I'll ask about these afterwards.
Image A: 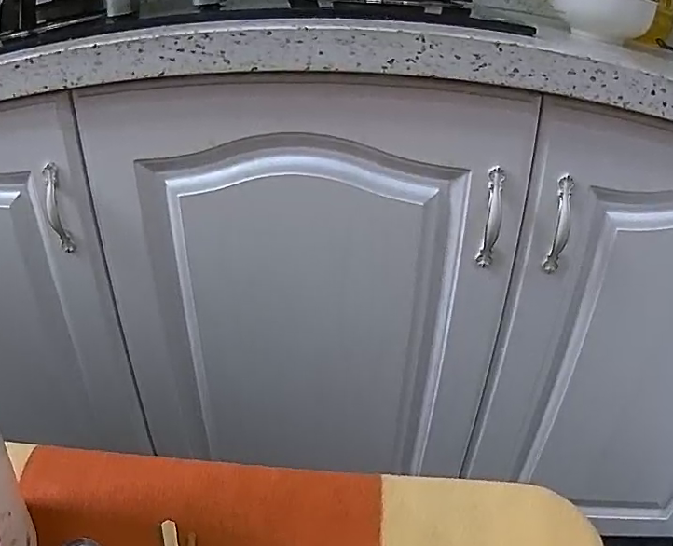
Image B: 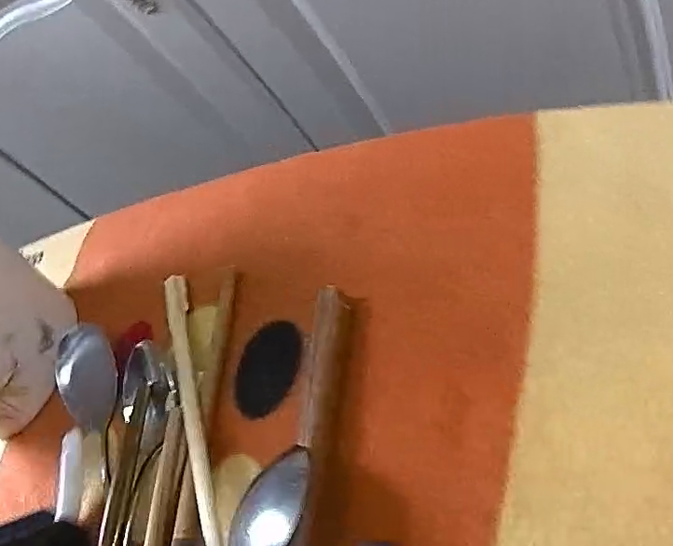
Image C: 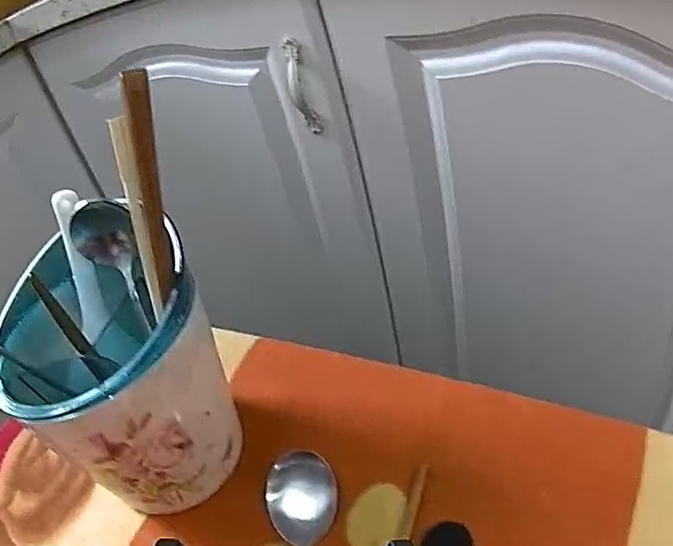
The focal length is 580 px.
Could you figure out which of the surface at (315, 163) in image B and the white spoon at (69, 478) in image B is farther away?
surface at (315, 163) in image B
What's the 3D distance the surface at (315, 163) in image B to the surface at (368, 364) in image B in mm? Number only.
109
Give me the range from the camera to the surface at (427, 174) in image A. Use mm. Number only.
544
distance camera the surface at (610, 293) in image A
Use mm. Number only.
589
